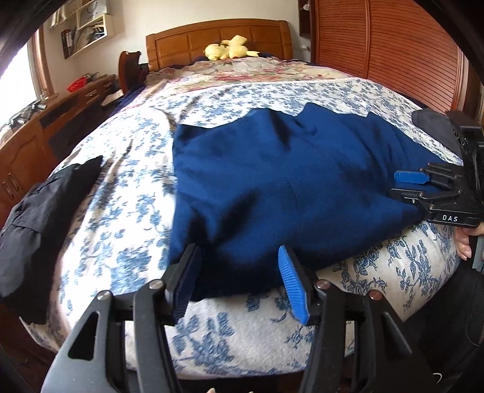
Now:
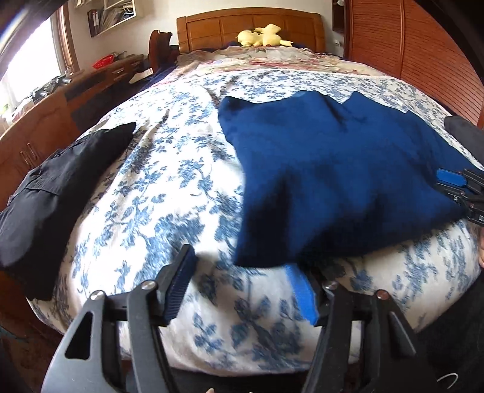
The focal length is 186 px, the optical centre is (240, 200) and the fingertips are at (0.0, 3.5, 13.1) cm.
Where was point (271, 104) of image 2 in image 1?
[223, 127]
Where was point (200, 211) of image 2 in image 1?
[149, 244]
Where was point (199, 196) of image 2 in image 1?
[150, 230]
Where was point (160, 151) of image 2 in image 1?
[122, 186]
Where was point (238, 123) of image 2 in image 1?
[188, 153]
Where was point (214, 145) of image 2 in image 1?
[167, 178]
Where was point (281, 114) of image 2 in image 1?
[231, 137]
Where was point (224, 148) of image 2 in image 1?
[175, 180]
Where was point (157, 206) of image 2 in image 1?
[117, 241]
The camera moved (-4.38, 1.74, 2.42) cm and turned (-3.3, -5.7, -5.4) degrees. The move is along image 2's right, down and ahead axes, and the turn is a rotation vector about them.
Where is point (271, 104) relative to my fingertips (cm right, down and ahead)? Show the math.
Same point in image 1: (223, 127)
Lens distortion: too large to triangulate
Depth by eye: about 28.1 cm
Right of the camera: about 5.3 cm
Down from the camera: about -16.4 cm
Offset = (right, down, depth) - fingertips = (5.3, -16.4, 28.1) - (0.0, 3.5, 13.1) = (5.3, -19.9, 15.0) cm
Between the fingers? no
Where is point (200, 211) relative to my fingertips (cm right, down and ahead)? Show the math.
Same point in image 1: (149, 244)
Lens distortion: too large to triangulate
Depth by eye: about 15.2 cm
Right of the camera = (x - centre x) * depth / focal length = (200 - 240) * 15.2 / 186 = -3.3 cm
Down from the camera = (y - centre y) * depth / focal length = (211 - 200) * 15.2 / 186 = 0.9 cm
Offset = (right, down, depth) - fingertips = (-3.3, 0.9, 15.2) - (0.0, 3.5, 13.1) = (-3.3, -2.6, 2.1) cm
Between the fingers? no
